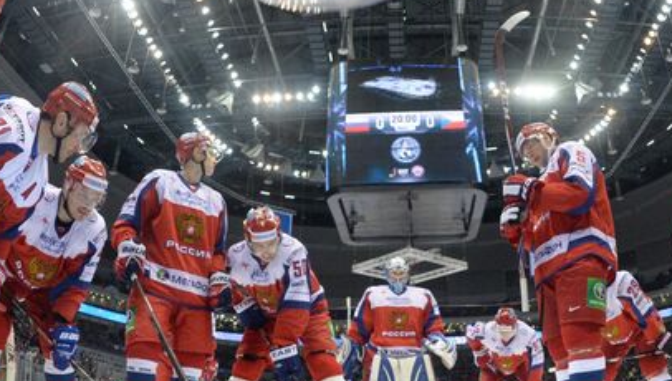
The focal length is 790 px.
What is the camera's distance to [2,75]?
13.7m

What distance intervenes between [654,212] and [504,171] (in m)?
5.16

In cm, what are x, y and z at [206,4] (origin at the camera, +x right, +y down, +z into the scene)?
(-202, -291, 1277)

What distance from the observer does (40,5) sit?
12.8m

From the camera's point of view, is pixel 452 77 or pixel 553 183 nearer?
pixel 553 183

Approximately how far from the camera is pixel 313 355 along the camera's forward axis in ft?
13.3

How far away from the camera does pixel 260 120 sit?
17.0 m

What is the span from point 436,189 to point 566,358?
5.46 metres

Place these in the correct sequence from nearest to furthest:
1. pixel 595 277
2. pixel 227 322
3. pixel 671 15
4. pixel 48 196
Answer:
1. pixel 595 277
2. pixel 48 196
3. pixel 671 15
4. pixel 227 322

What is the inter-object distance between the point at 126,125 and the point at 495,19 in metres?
8.16

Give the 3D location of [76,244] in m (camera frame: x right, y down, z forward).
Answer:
(-1.21, 0.26, 3.82)

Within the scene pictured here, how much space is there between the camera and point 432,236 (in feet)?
38.1

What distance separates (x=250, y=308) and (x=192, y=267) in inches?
16.5

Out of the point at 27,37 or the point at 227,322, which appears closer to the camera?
the point at 27,37

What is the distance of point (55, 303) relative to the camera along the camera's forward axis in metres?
3.82

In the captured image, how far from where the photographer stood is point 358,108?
914cm

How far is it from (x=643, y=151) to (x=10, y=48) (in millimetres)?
13939

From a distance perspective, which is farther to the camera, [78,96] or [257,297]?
[257,297]

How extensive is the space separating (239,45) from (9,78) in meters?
3.87

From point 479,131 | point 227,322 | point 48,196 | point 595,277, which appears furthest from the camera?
point 227,322

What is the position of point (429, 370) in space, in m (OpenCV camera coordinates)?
(0.73, 1.39, 6.02)

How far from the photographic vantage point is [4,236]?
3452 millimetres

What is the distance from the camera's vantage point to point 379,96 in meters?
9.18
